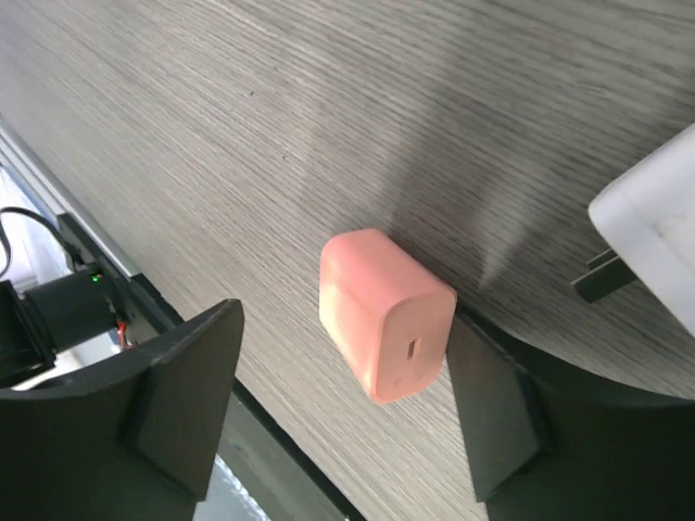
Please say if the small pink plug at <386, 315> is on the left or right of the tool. Right
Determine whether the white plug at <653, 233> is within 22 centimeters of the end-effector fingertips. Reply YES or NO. YES
